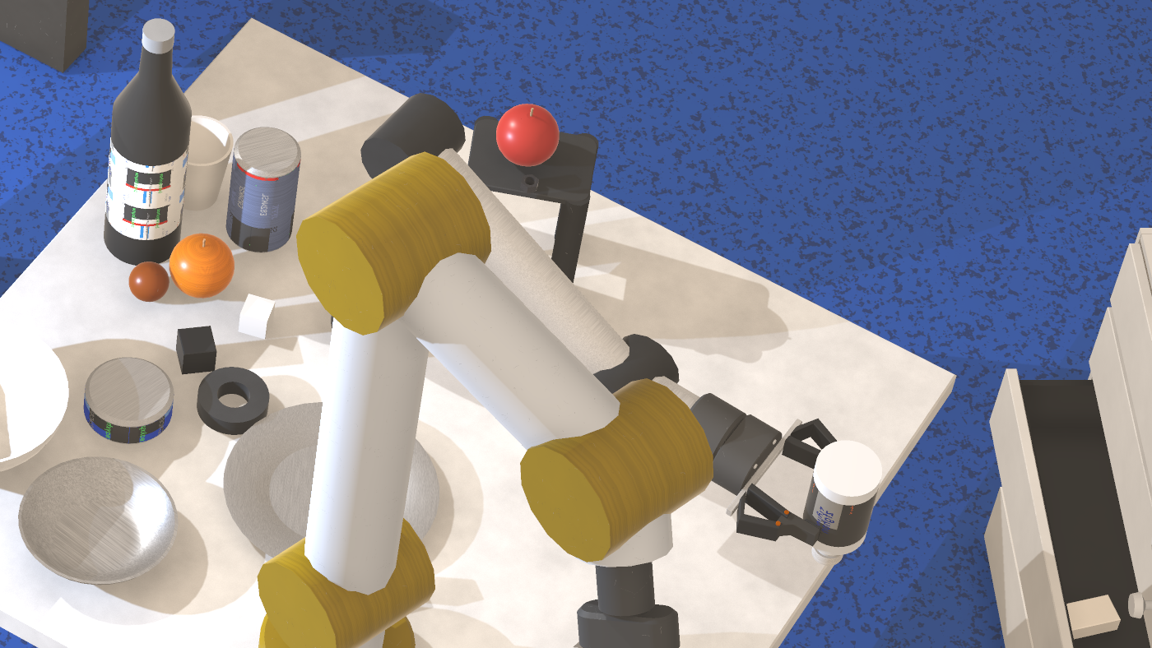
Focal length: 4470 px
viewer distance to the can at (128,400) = 4.3 m
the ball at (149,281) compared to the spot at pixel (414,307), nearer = The spot at pixel (414,307)
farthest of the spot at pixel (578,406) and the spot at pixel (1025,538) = The spot at pixel (1025,538)
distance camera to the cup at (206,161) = 4.5 m
